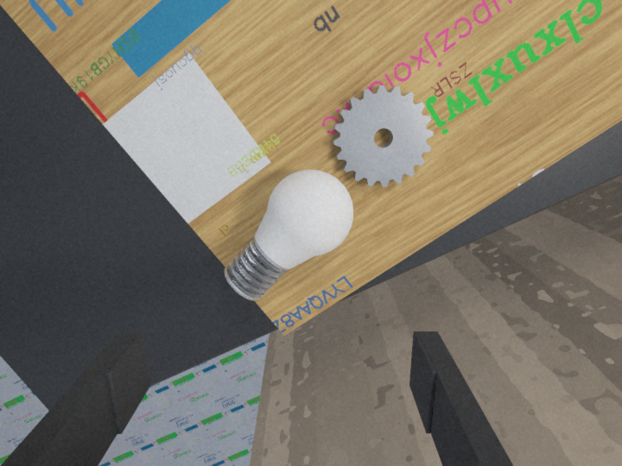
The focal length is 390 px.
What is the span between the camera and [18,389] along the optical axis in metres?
1.174

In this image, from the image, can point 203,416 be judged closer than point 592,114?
No

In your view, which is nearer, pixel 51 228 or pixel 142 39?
pixel 142 39

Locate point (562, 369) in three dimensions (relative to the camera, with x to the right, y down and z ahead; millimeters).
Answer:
(259, 141, 406)

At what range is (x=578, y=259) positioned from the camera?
544 millimetres

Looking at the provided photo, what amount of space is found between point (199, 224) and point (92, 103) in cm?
8.2

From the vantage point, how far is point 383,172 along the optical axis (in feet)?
0.687

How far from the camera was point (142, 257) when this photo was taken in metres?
0.232

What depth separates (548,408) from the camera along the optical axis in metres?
0.377

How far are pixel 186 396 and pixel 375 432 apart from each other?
912 mm

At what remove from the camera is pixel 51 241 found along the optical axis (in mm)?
228

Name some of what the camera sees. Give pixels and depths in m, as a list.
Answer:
- bulb (292, 230): 0.183 m
- gear (399, 128): 0.202 m

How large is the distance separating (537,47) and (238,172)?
0.166 meters

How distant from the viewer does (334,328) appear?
2.222 feet

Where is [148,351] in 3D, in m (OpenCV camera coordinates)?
(-0.104, 0.076, 0.252)

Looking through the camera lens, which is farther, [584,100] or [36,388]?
[36,388]

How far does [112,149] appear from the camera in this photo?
21.2 cm

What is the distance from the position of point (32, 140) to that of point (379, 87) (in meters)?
0.184
